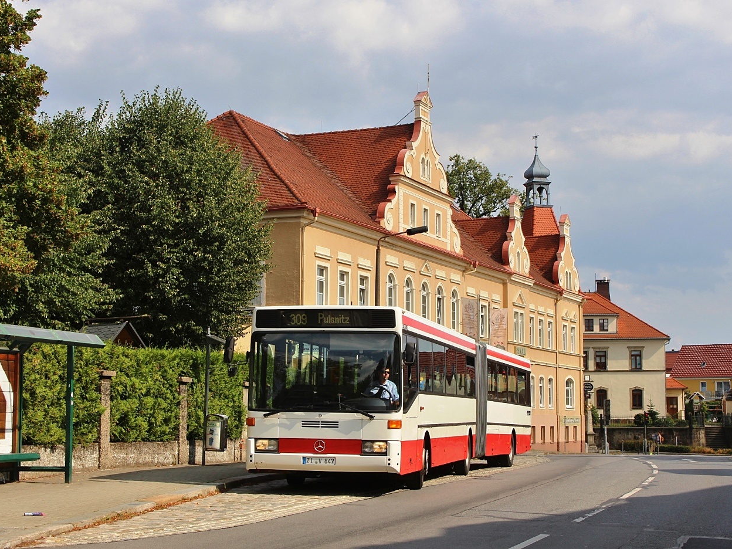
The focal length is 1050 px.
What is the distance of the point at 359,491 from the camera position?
1894 cm

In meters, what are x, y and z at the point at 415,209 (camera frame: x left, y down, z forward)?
(-2.36, -3.11, 49.67)

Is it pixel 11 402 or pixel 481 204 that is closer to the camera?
pixel 11 402

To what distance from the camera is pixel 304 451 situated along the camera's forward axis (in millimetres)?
17620

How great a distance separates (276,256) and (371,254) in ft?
20.7

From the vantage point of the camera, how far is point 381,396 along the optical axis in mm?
17780

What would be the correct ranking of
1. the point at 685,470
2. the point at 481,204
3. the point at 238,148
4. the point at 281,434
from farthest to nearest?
1. the point at 481,204
2. the point at 238,148
3. the point at 685,470
4. the point at 281,434

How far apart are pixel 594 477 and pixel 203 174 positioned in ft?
51.9

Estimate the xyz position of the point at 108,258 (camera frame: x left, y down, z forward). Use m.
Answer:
(8.10, -0.51, 33.02)

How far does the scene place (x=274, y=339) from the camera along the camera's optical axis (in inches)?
714

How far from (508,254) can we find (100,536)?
169 ft

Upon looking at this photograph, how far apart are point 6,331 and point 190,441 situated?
37.5ft

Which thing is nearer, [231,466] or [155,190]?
[231,466]

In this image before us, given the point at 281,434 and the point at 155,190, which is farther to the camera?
the point at 155,190

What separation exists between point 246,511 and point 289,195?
26.3 metres

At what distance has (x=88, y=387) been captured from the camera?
22.3 meters

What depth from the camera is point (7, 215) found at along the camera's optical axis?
971 inches

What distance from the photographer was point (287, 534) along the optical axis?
41.3 feet

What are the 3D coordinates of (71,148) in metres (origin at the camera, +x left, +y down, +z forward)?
(9.27, -3.98, 33.06)

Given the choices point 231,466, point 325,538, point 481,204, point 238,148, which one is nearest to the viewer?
point 325,538

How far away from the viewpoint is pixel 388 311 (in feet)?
59.8

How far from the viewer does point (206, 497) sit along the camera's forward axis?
17245 millimetres

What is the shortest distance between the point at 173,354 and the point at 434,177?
28.1m
